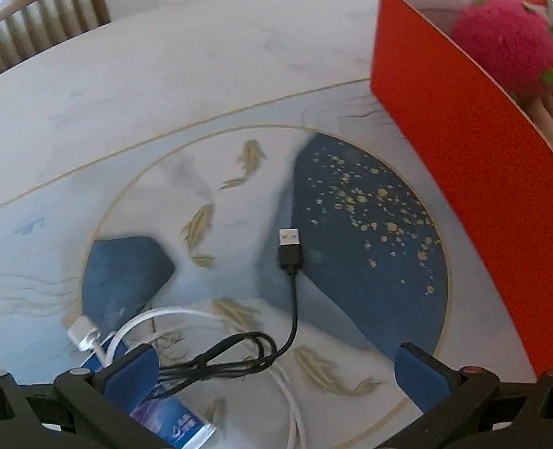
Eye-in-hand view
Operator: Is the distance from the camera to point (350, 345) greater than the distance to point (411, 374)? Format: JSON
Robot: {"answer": true}
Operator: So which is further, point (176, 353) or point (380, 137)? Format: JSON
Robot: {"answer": "point (380, 137)"}
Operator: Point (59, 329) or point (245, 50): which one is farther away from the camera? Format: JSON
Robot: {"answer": "point (245, 50)"}
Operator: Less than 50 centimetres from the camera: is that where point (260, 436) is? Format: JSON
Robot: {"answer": true}
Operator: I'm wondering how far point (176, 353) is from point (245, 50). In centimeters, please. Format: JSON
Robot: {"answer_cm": 34.9}
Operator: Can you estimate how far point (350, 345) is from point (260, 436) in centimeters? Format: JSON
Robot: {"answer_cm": 8.1}
